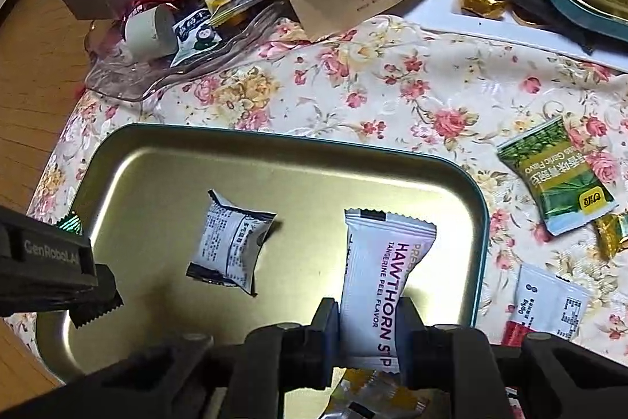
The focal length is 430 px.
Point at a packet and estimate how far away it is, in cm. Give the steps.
Pixel: (232, 252)
Edge pixels: (201, 234), (261, 250)
Size in pixels = √((261 − 201)² + (250 − 234)²) = 62 px
Physical size ≈ 4.0 cm
Depth = focal length × physical size ÷ size in pixels = 430 × 4.0 ÷ 62 = 27.7 cm
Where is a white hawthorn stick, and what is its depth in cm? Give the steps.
Pixel: (379, 281)
Edge pixels: (369, 369), (392, 213)
Size in pixels = √((392 − 369)² + (369 − 213)²) = 158 px
Physical size ≈ 5.3 cm
Depth = focal length × physical size ÷ size in pixels = 430 × 5.3 ÷ 158 = 14.4 cm
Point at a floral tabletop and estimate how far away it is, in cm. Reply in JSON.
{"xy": [416, 86], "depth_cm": 29.2}
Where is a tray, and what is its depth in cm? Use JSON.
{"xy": [267, 157], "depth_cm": 29.4}
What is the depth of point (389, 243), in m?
0.144
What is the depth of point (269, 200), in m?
0.285
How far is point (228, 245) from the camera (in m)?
0.255
